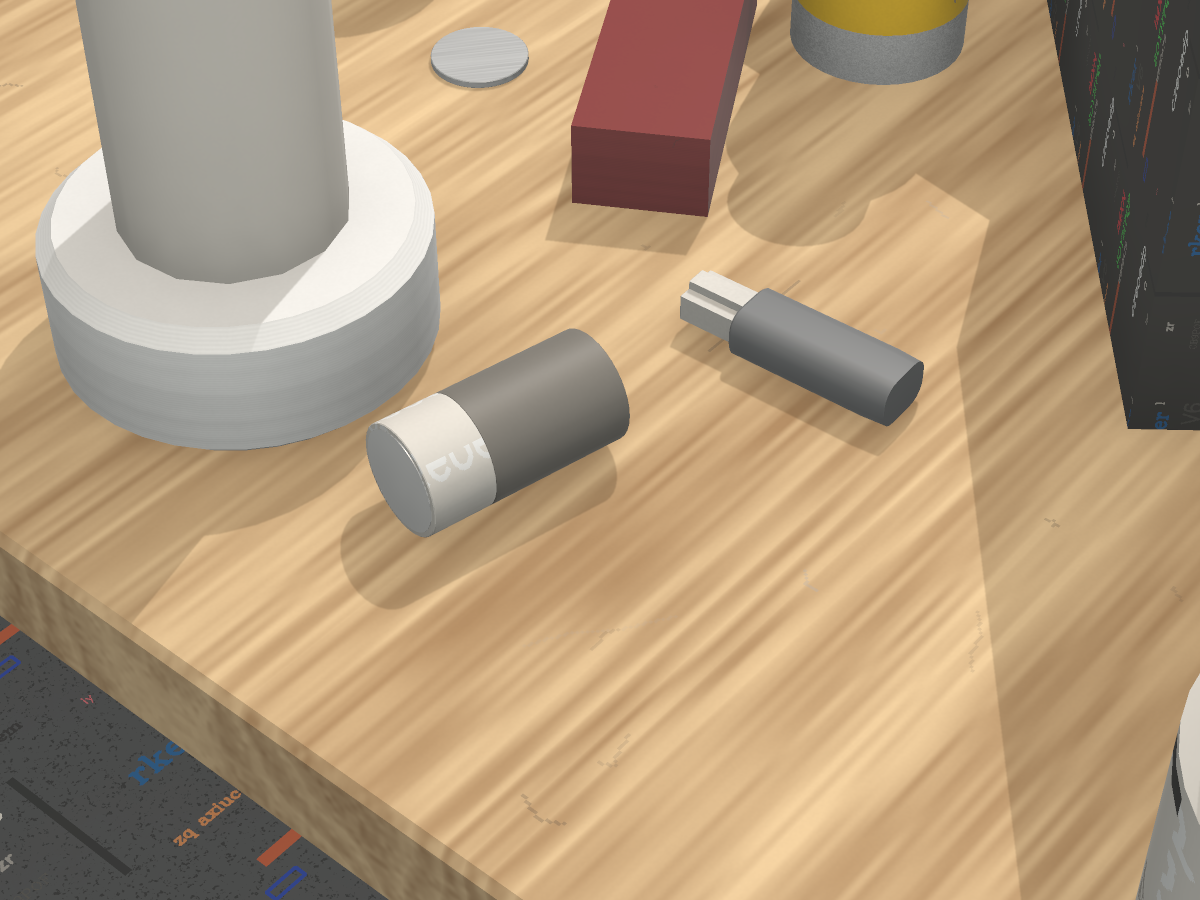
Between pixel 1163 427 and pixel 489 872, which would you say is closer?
pixel 489 872

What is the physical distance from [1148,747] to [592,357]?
13.8cm

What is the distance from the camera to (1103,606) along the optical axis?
484 millimetres

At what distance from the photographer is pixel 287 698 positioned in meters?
0.467

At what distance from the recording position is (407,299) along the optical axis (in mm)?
514

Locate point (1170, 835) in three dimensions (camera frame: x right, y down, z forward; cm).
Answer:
(7.7, 5.2, 32.5)

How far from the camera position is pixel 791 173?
58.9 cm

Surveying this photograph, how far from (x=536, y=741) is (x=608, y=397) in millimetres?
80

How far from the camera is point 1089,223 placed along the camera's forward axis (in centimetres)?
57.2

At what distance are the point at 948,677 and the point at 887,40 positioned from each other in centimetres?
20.2

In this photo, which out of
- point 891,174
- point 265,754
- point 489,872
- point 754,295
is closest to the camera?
point 489,872

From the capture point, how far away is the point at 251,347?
49.4cm

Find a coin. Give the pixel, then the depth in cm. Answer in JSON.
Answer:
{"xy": [479, 57], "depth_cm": 62.2}

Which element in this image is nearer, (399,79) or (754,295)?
(754,295)

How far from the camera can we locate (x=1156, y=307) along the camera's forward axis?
0.497 m

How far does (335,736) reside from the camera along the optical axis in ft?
1.508

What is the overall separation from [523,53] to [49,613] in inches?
8.14

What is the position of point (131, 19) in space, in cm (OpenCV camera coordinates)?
(-9.0, -8.3, 46.1)
